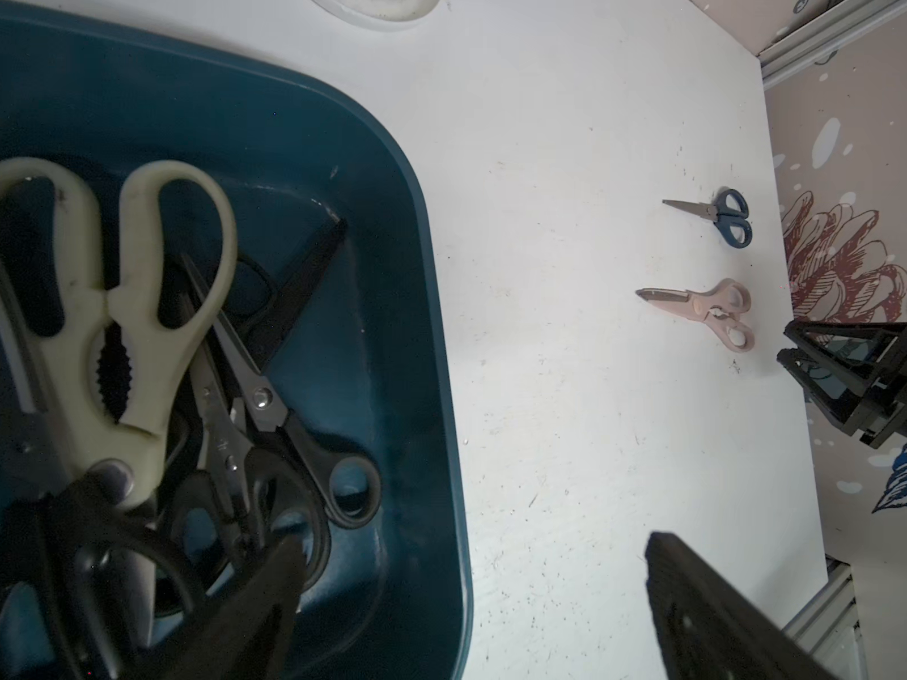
Aiming the tool tip at the dark teal storage box located at (351, 176) without moving forward requires 0.060 m to the left and 0.068 m up.
Along the gripper's pointing direction, the dark teal storage box located at (351, 176) lies ahead of the fingertips by 0.130 m.
